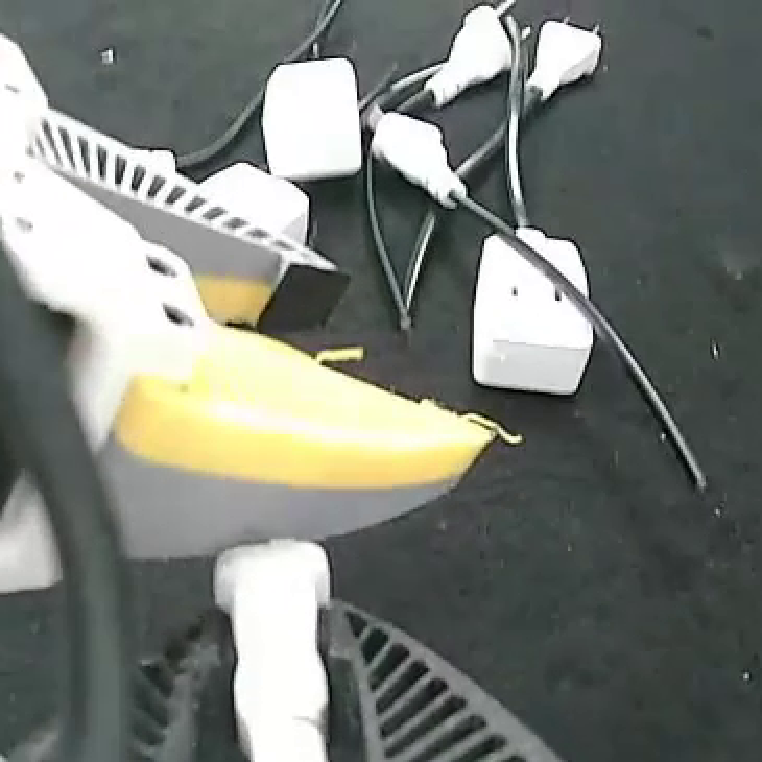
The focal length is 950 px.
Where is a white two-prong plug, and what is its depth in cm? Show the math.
Position in the image: (276, 689)
Edges: (237, 716), (328, 713)
Apparent size = sqrt((328 - 237)^2 + (716 - 713)^2) = 91 px
Real size ≈ 1.1 cm
Depth = focal length * real size / apparent size = 950 * 1.1 / 91 = 11.5 cm
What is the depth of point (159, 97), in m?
0.33
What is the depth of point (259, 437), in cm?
11.4
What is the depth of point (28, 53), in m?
0.34
